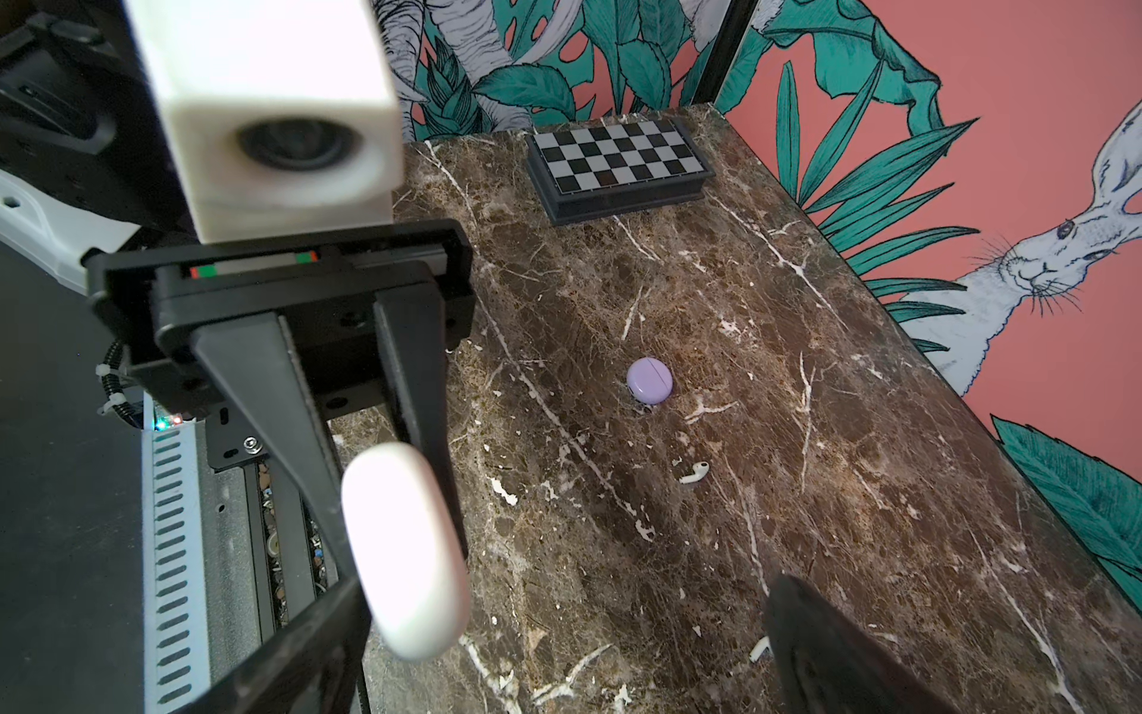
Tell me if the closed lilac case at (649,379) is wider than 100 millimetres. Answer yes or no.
No
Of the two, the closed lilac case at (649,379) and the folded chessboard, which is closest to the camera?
The closed lilac case
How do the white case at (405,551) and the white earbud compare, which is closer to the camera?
The white case
